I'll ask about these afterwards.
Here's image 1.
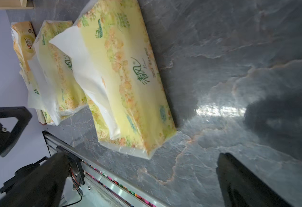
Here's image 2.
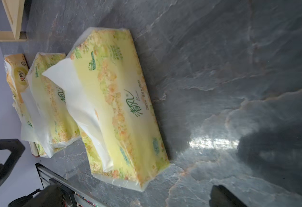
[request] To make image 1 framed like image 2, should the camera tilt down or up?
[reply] up
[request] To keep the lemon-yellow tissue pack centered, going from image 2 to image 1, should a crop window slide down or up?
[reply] up
